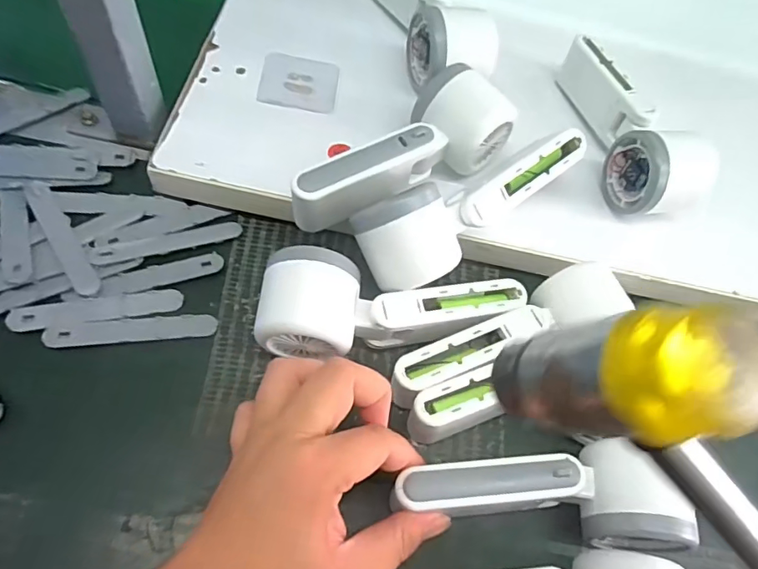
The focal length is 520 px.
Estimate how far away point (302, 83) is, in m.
0.40
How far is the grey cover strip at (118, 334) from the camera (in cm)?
32.1
